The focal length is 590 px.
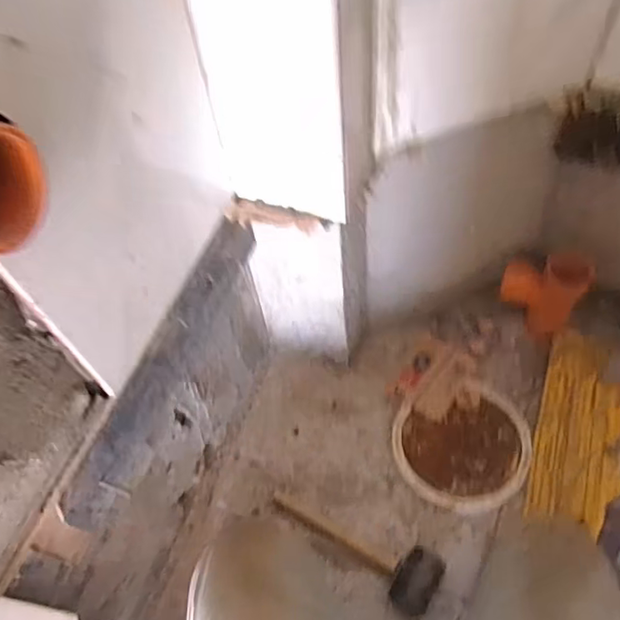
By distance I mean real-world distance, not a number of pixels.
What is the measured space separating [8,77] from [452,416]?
0.71 m

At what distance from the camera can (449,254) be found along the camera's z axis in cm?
92.6

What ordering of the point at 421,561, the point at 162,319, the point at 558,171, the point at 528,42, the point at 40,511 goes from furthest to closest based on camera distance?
the point at 558,171 > the point at 421,561 > the point at 528,42 > the point at 162,319 > the point at 40,511

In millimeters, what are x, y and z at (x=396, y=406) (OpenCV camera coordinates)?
(133, 153, 896)

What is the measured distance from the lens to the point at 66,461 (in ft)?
1.65

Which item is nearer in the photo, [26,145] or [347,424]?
[26,145]

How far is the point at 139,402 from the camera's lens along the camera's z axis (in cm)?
57.4

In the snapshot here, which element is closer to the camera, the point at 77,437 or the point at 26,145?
the point at 26,145

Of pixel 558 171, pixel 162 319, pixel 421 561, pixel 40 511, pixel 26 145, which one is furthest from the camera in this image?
pixel 558 171

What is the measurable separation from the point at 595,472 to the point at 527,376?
0.605 feet

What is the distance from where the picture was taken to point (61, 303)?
424 mm

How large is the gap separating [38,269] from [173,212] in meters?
0.17

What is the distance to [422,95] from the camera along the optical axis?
620mm

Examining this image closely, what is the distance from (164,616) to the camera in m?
0.78

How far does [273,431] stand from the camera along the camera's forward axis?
89.1 centimetres

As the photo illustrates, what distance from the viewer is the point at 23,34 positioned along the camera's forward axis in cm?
34.5

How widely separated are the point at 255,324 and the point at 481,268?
0.36 m

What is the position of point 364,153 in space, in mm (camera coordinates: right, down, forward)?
(55, -149, 617)

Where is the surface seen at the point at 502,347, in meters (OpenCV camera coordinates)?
(0.314, 0.068, 0.960)

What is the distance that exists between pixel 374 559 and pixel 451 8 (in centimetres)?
62.5

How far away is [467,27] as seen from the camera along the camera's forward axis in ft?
1.90

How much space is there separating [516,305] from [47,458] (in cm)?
72.9

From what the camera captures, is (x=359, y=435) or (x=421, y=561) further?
(x=359, y=435)
